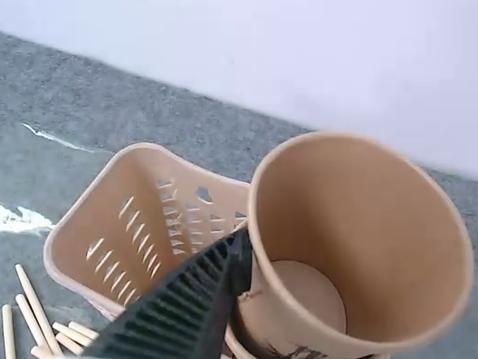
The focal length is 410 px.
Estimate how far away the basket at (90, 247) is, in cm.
18.1
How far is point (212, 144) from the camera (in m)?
0.40
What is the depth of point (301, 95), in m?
0.39
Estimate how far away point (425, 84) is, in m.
0.34
